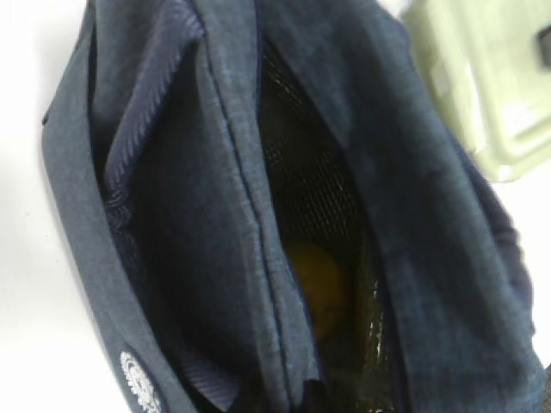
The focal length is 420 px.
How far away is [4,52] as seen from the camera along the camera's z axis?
0.292m

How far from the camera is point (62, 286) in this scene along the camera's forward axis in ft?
0.907

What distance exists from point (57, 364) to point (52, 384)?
12mm

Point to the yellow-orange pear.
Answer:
(318, 285)

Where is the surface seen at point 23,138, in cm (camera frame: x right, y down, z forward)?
(-16.8, -3.6, 28.5)

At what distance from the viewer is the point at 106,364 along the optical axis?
277 mm

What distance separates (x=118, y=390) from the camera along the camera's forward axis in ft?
0.903

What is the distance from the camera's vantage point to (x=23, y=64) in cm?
29.3

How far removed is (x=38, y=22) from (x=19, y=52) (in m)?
0.026

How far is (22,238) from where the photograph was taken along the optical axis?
0.899 ft

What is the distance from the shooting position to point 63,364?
26.8 centimetres

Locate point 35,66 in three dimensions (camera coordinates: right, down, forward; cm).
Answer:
(-16.5, -8.7, 29.4)

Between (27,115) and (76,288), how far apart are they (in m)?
0.121

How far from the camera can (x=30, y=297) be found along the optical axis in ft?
0.884

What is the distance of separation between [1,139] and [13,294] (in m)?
0.101
